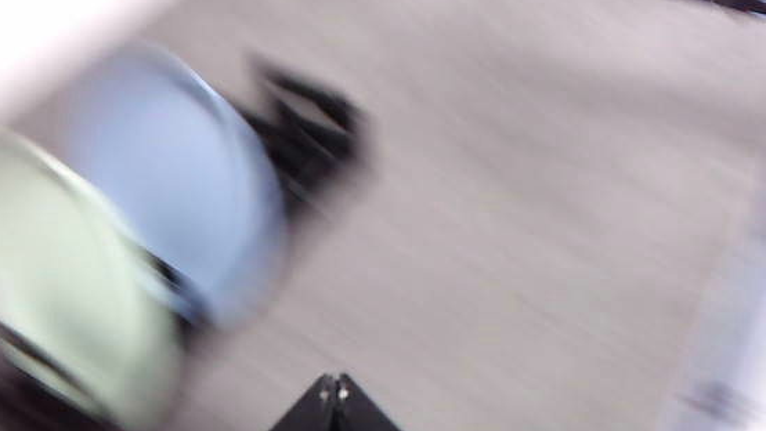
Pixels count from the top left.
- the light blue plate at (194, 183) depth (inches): 20
